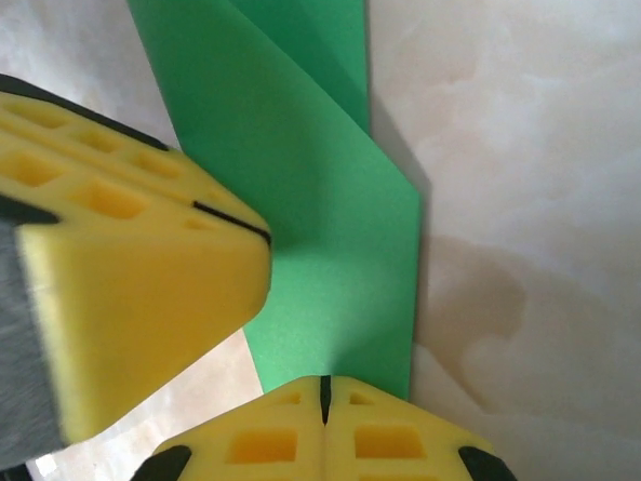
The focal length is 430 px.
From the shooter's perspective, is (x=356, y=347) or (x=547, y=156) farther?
(x=356, y=347)

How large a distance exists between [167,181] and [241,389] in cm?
7.1

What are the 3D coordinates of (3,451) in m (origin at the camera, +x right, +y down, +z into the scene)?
(-0.046, 0.031, 0.062)

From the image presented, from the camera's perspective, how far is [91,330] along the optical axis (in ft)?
0.187

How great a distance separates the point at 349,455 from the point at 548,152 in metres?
0.056

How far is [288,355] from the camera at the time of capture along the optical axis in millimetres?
104

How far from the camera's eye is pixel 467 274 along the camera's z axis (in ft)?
0.256

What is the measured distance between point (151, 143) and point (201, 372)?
0.252 ft

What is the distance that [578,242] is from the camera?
6.6 centimetres

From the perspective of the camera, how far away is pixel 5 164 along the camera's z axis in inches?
2.49

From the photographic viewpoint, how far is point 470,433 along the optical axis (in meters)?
0.067

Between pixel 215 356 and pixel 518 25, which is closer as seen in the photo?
pixel 518 25

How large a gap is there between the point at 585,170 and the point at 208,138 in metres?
0.083

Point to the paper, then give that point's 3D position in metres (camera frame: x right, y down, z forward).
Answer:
(324,235), at (0.001, -0.001, 0.091)

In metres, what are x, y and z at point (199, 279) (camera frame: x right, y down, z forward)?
(-0.019, 0.006, 0.068)

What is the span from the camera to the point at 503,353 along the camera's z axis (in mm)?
76

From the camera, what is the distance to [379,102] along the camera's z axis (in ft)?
0.279

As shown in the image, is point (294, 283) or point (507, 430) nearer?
point (507, 430)
